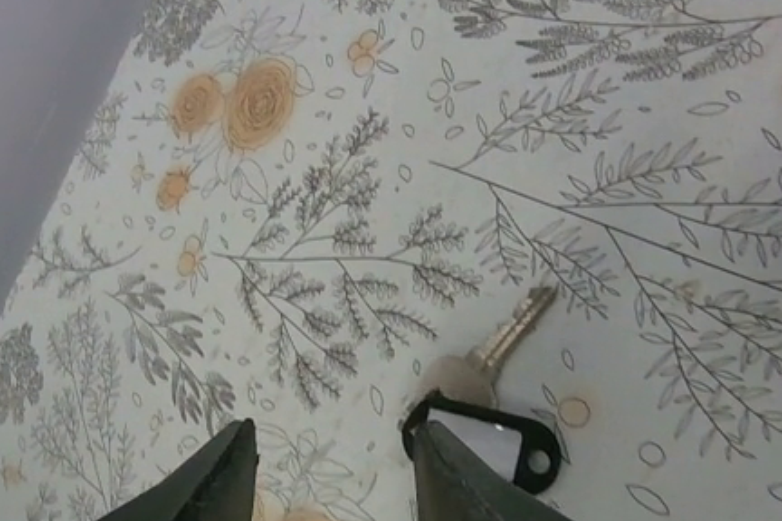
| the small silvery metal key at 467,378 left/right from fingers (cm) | 3.9 to the right |
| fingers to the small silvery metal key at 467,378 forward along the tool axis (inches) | 1.9 |
